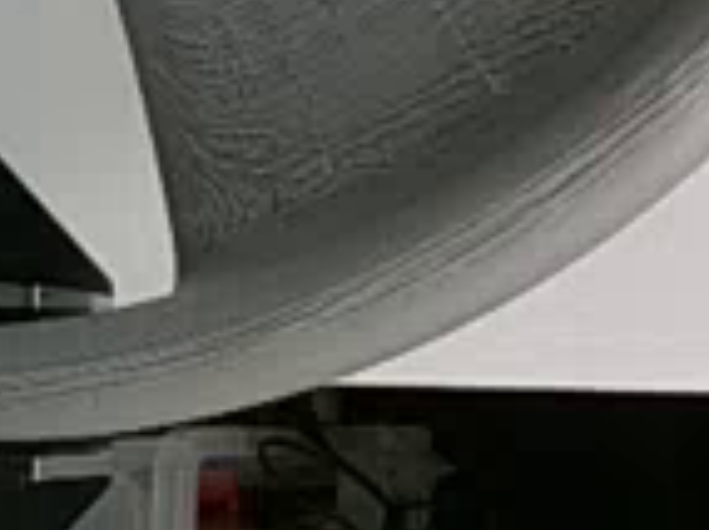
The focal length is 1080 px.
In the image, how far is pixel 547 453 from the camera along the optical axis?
4.396 ft

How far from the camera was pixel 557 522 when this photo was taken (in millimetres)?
1320

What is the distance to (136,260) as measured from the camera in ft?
1.54

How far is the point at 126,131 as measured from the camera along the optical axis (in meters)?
0.48
